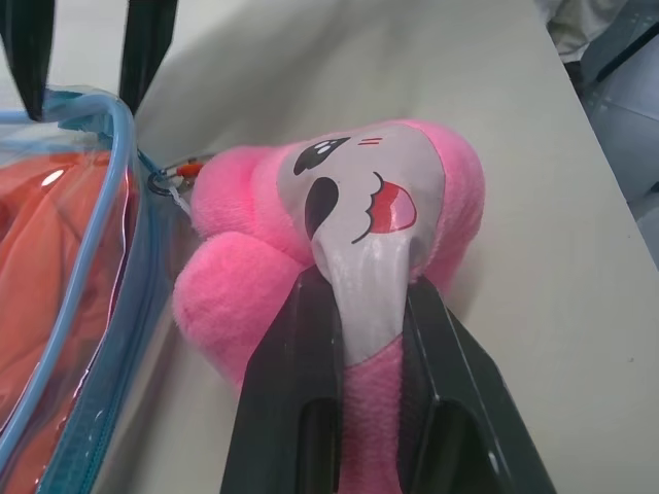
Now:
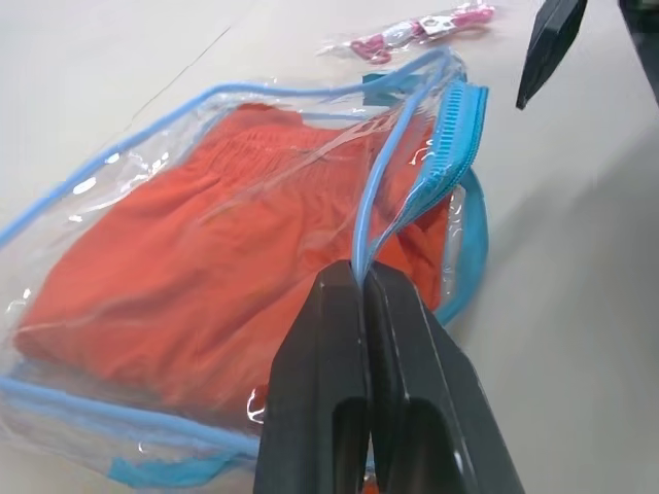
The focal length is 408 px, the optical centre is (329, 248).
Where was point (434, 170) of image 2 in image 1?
moved
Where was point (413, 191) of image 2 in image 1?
moved
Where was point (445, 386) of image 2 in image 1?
on the gripper
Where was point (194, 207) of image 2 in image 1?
out of view
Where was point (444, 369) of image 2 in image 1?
on the gripper
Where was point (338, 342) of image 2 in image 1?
on the gripper
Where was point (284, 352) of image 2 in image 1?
on the gripper
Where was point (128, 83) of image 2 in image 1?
out of view
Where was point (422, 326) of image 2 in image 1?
on the gripper
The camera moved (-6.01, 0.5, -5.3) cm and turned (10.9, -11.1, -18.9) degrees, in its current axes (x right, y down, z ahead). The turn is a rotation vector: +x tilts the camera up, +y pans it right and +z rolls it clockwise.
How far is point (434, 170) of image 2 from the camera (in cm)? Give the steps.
Match in image 1: it moved, so can't triangulate
Depth by eye ~ 10.3 cm
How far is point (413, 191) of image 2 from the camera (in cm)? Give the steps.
Match in image 1: it moved, so can't triangulate
Depth by eye ~ 10.3 cm
